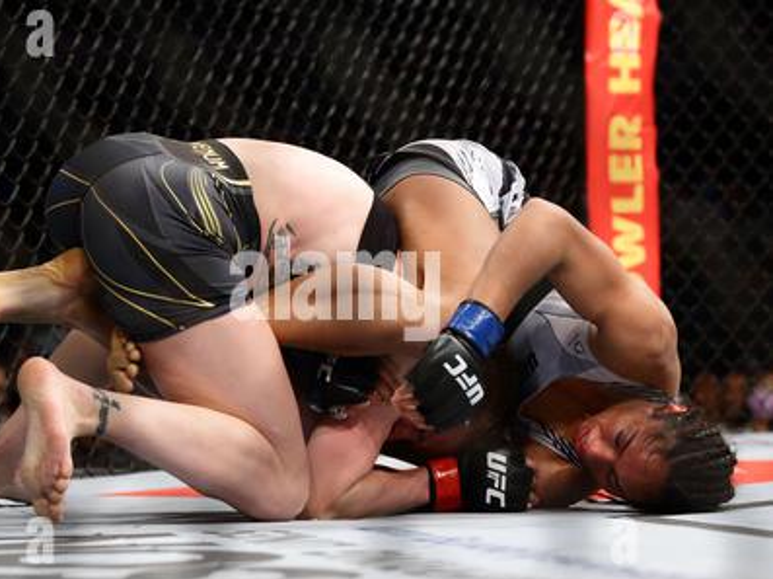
The black fight shorts with gold trim: how wide? 1.1 feet.
